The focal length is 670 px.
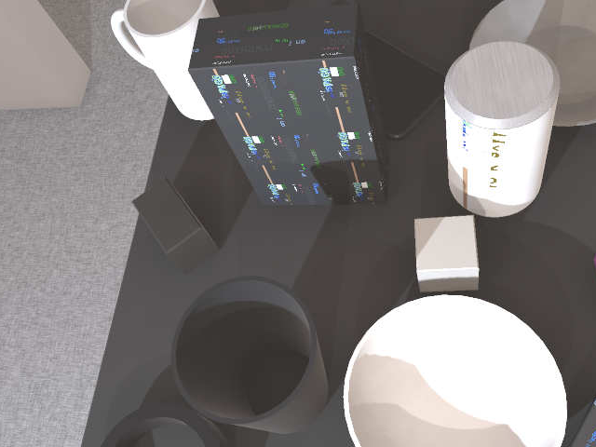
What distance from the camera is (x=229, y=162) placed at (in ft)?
1.876

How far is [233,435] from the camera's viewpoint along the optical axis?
1.527 ft

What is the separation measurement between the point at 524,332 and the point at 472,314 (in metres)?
0.035

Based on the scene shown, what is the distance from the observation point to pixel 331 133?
17.32 inches

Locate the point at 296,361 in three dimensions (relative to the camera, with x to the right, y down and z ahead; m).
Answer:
(-0.001, 0.099, 0.475)

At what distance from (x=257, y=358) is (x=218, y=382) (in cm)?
5.2

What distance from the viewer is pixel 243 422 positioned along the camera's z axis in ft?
1.177

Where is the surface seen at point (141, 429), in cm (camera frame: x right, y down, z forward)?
(-11.2, 14.7, 46.9)

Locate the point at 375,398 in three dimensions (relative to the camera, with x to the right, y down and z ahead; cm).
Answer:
(5.1, 11.6, 44.4)

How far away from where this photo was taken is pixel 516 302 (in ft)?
1.525

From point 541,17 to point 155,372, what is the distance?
1.384ft

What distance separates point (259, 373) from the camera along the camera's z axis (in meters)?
0.477

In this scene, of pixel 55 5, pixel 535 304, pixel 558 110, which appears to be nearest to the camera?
pixel 535 304

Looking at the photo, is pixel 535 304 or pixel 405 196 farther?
pixel 405 196

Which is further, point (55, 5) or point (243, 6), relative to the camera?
point (55, 5)

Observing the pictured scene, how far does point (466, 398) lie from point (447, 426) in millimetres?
22

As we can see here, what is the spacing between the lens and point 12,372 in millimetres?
1567

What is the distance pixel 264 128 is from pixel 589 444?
27.4 centimetres

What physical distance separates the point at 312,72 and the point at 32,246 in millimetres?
1520

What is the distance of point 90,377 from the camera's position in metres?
1.516

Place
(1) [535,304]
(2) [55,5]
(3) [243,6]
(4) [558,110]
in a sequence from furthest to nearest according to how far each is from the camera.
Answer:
(2) [55,5]
(3) [243,6]
(4) [558,110]
(1) [535,304]

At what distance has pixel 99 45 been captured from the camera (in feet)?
6.591
